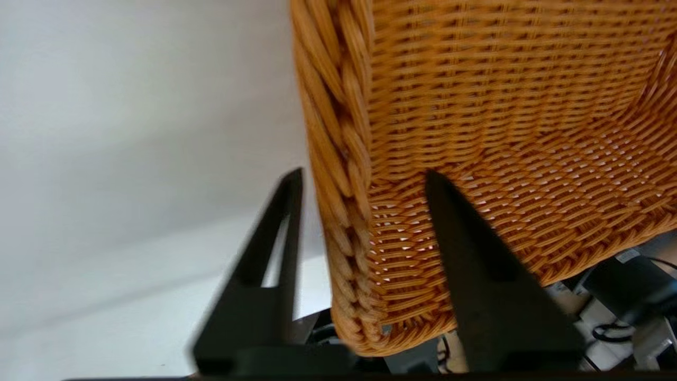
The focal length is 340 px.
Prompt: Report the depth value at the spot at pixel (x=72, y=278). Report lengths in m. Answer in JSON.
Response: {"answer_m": 0.174}

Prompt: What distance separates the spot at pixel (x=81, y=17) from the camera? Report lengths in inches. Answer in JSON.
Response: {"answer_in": 4.5}

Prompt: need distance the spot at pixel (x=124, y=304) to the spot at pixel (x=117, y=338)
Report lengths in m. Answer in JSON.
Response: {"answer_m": 0.034}

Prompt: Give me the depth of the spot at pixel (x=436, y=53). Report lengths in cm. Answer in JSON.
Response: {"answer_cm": 16.5}

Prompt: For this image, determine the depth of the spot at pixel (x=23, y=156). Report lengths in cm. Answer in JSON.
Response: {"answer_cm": 13.2}

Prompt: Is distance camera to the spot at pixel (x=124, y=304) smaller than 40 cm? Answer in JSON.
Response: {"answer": true}

